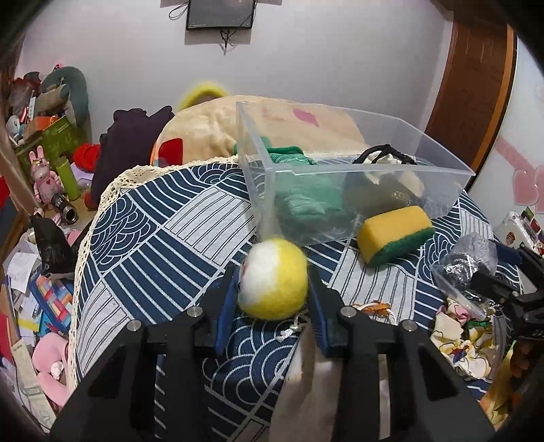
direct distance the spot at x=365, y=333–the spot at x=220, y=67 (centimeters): 146.4
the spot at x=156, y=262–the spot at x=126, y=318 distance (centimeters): 5.2
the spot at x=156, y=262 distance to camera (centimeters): 14.4
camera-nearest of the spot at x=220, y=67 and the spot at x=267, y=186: spot at x=267, y=186
